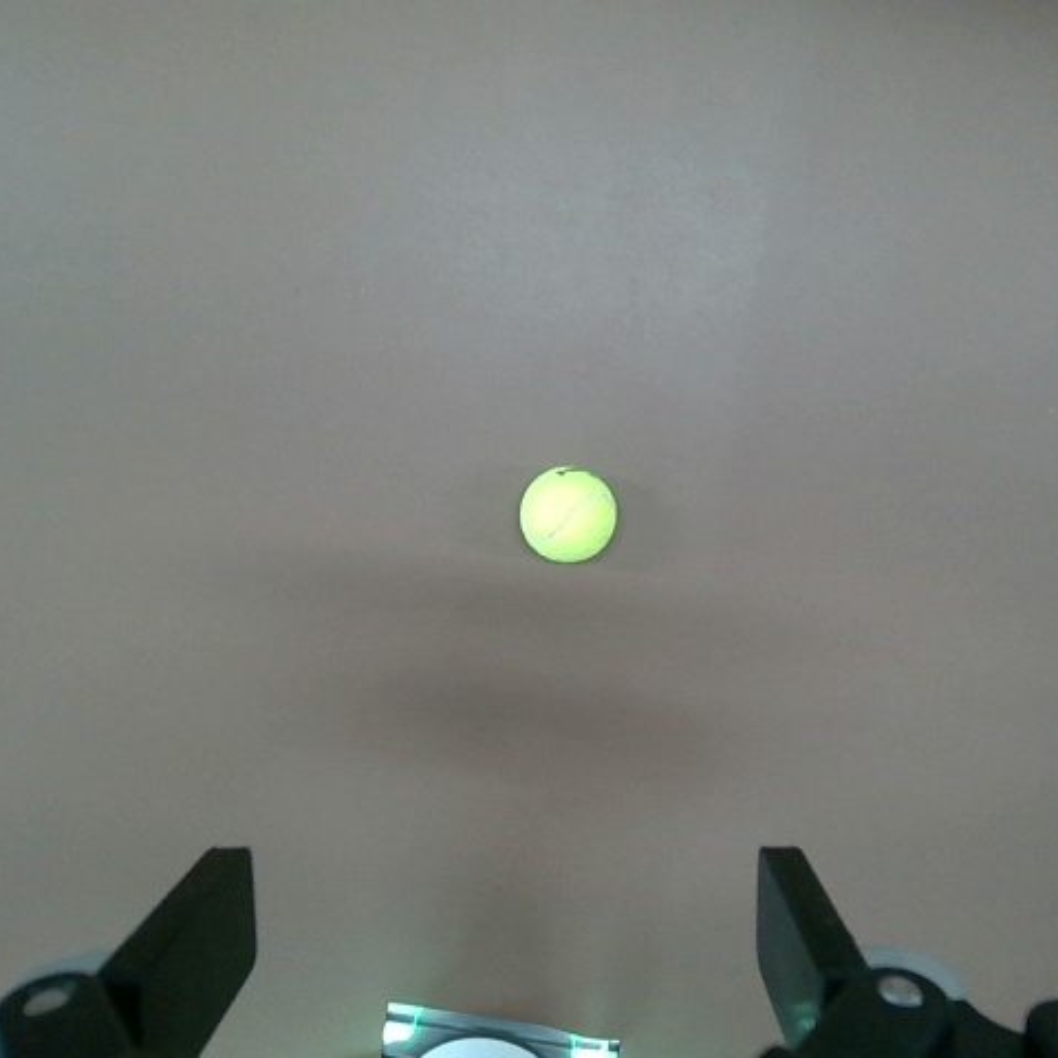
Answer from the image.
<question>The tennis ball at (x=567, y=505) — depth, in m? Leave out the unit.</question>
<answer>0.576</answer>
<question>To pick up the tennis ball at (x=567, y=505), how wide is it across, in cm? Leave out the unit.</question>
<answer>6.5</answer>
